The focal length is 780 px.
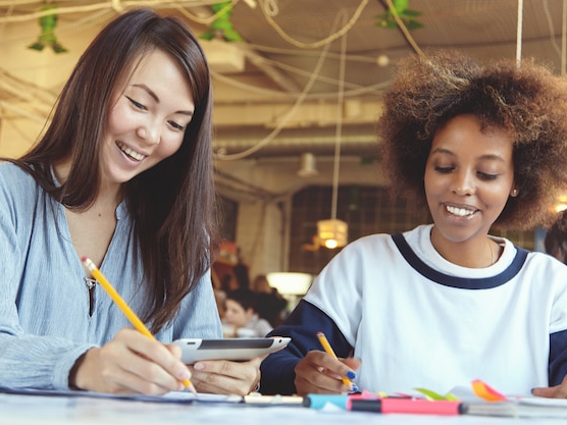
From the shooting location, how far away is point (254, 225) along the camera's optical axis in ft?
34.3

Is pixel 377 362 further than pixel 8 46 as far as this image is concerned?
No

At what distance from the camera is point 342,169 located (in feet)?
32.0

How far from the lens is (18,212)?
1.26 m

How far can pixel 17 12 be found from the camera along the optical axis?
18.5 ft

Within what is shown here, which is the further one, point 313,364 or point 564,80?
point 564,80

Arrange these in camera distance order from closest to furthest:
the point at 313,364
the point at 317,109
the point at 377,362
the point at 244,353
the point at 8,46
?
1. the point at 244,353
2. the point at 313,364
3. the point at 377,362
4. the point at 8,46
5. the point at 317,109

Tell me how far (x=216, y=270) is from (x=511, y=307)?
7.11m

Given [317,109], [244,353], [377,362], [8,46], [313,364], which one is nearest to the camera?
[244,353]

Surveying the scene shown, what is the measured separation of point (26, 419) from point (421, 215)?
152 centimetres

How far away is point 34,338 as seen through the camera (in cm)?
98

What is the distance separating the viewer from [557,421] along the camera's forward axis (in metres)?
0.82

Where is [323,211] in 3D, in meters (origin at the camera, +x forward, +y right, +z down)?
(10.26, 0.53, -0.01)

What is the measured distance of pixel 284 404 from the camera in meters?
0.89

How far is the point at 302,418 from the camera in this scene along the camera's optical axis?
2.38 ft

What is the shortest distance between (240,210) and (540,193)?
29.0ft

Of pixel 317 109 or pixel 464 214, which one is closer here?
pixel 464 214

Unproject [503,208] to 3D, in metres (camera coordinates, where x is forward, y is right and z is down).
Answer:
(1.76, 0.50, -0.01)

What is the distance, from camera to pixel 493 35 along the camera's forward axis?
5.04 m

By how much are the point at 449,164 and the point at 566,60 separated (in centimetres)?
452

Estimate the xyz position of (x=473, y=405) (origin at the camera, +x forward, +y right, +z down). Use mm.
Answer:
(859, 209, 212)

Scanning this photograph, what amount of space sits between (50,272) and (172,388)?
50 cm

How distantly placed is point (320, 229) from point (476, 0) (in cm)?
349
